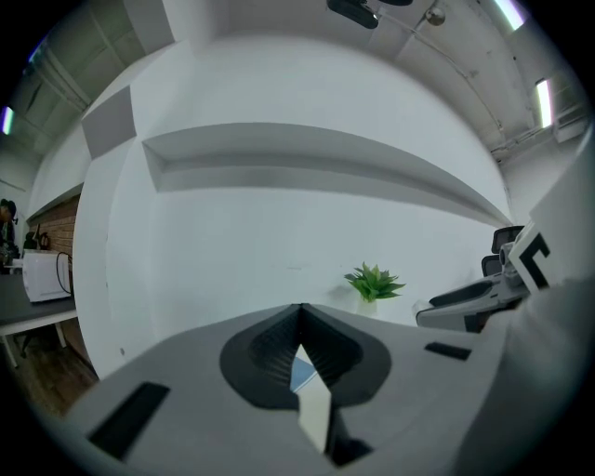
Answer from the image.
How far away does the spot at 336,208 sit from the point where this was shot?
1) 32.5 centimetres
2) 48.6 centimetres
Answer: 2)
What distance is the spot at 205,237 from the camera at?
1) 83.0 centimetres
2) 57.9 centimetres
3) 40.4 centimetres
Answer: 3)
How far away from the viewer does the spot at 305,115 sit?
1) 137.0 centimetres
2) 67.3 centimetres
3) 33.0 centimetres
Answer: 3)
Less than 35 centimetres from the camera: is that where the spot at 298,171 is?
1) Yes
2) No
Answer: 2)
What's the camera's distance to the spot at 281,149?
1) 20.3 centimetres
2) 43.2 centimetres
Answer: 2)
